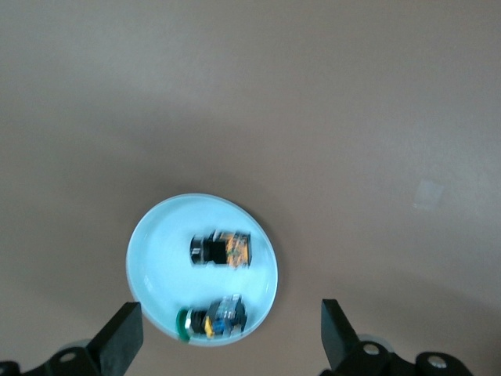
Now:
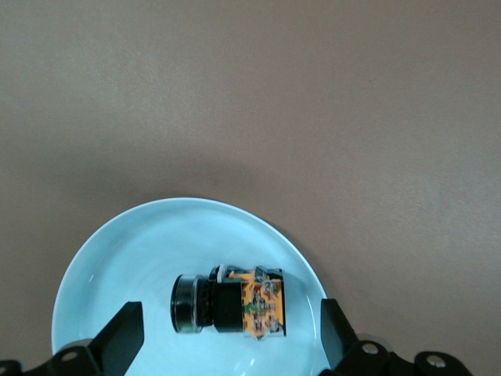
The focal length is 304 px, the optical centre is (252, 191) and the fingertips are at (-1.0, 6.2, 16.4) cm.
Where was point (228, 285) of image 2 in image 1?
[219, 242]
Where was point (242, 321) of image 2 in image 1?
[226, 260]
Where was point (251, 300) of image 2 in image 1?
[231, 248]
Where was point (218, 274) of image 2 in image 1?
[214, 235]
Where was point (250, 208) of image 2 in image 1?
[237, 200]
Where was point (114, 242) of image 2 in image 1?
[158, 217]
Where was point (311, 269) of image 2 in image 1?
[267, 237]
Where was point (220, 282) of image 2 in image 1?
[215, 239]
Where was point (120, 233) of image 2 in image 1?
[161, 212]
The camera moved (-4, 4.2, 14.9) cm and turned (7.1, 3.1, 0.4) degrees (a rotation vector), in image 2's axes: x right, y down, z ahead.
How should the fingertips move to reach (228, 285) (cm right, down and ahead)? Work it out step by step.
Match in image 1: (219, 242)
Lens distortion: small
Corrected for the turn = (219, 242) rotated by (-7.1, -3.1, -0.4) degrees = (202, 283)
Parallax in x = 202 - 228 = -26 px
Pixels from centre = 202 - 252 = -50 px
Depth = (focal length × move right - pixels from centre × move ahead) / parallax = (304 × (-4) - (-50) × 14.9) / (-26) = (-1216 - (-745)) / (-26) = -471 / (-26) = 18.1 cm
Right of the camera = (x - centre x) × depth / focal length = (228 - 252) × 18.1 / 304 = -1.4 cm
Down from the camera = (y - centre y) × depth / focal length = (285 - 191) × 18.1 / 304 = 5.6 cm
From the fingertips = (right, down, depth) - fingertips = (-1.4, 5.6, 18.1) - (-1.0, 6.2, 16.4) = (-0.4, -0.6, 1.7) cm
Would closing now pinch that exact spot? no
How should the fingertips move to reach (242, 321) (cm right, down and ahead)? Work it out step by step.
Match in image 1: (226, 260)
Lens distortion: small
Corrected for the turn = (226, 260) rotated by (-7.1, -3.1, -0.4) degrees = (209, 302)
Parallax in x = 209 - 242 = -33 px
Pixels from centre = 209 - 252 = -43 px
Depth = (focal length × move right - pixels from centre × move ahead) / parallax = (304 × (-4) - (-43) × 14.9) / (-33) = (-1216 - (-640.7)) / (-33) = -575.3 / (-33) = 17.4 cm
Right of the camera = (x - centre x) × depth / focal length = (242 - 252) × 17.4 / 304 = -0.6 cm
Down from the camera = (y - centre y) × depth / focal length = (321 - 191) × 17.4 / 304 = 7.4 cm
From the fingertips = (right, down, depth) - fingertips = (-0.6, 7.4, 17.4) - (-1.0, 6.2, 16.4) = (0.4, 1.2, 1.0) cm
Would closing now pinch that exact spot? maybe
